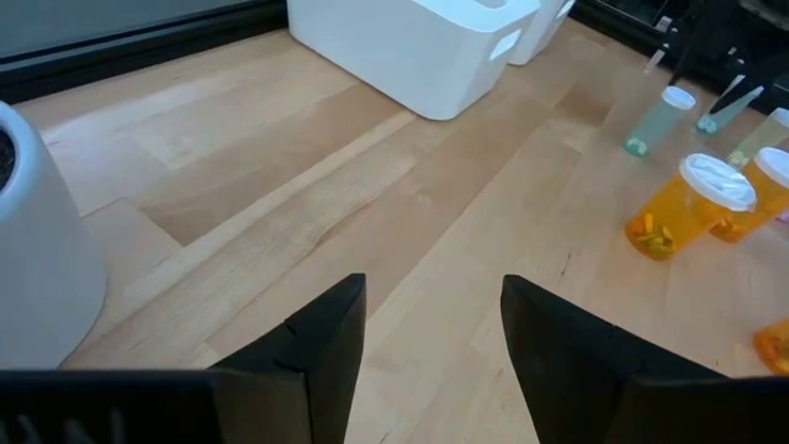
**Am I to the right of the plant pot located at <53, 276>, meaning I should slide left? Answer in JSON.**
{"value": true}

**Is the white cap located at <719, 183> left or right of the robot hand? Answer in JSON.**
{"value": "right"}

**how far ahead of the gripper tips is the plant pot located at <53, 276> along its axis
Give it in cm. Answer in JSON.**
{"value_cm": 2.2}

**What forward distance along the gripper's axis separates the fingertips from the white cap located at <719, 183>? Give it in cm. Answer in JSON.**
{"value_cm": 14.2}

